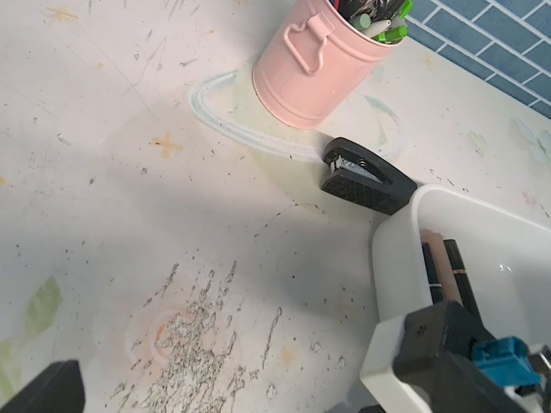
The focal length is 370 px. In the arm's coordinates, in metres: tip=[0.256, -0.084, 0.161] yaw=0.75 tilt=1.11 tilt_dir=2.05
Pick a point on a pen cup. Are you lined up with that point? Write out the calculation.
Pen cup: pixel (317, 59)
Spot straight below the gripper: (124, 392)
Gap right in the image ≈ 0.099 m
Gap up in the image ≈ 0.218 m
Image right, in the arm's axes = (cos(yaw), sin(yaw)) = (cos(0.75), sin(0.75)) = (0.732, 0.682)
Image up, in the arm's axes = (-sin(yaw), cos(yaw)) = (-0.682, 0.732)
Move = gap right × image right + gap up × image up = 0.099 × (0.732, 0.682) + 0.218 × (-0.682, 0.732) = (-0.076, 0.227) m
Goal = tip + move = (0.256, -0.084) + (-0.076, 0.227) = (0.180, 0.143) m
Distance to move = √((-0.076)² + 0.227²) = 0.239 m
Lined up (within 0.02 m)? 0.239 ≥ 0.02, so no
